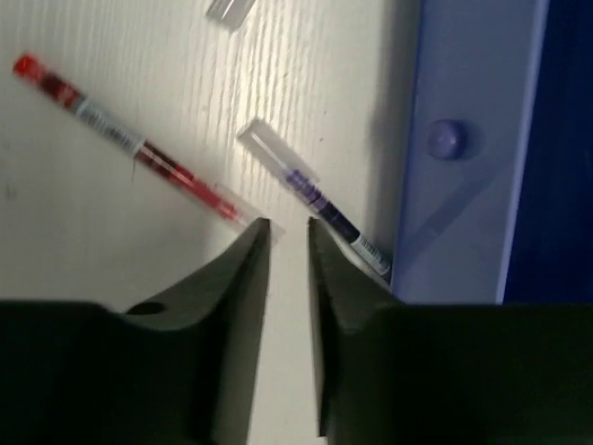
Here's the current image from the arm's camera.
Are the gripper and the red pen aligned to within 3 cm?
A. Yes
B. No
B
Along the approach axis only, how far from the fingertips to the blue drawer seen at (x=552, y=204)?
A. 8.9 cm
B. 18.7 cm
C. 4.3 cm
A
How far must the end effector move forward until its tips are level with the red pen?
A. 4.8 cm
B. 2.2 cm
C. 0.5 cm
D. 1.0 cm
A
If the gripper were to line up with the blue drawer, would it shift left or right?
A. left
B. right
B
